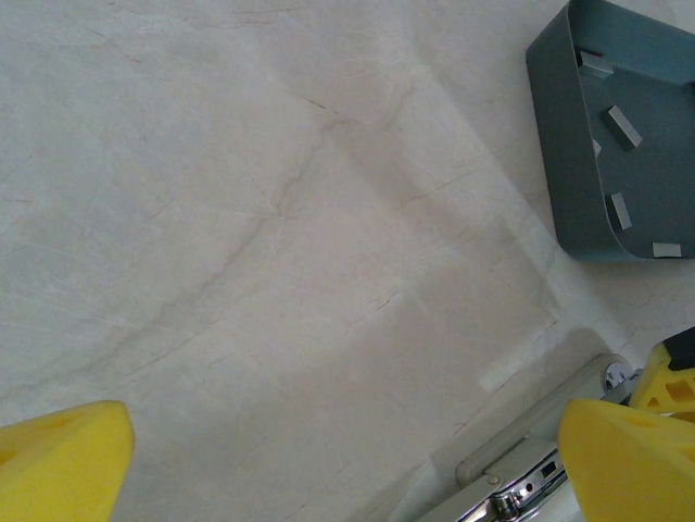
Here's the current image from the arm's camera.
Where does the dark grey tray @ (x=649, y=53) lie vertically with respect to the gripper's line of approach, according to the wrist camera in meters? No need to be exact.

Up 0.07m.

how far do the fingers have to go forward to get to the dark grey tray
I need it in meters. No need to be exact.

About 0.32m.

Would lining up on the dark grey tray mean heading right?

Yes.

